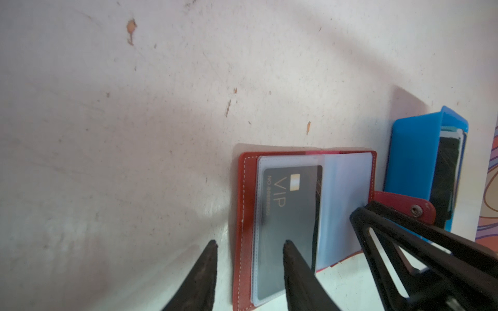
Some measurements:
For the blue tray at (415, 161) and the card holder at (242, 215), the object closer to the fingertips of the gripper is the card holder.
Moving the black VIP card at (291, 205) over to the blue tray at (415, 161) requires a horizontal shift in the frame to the right.
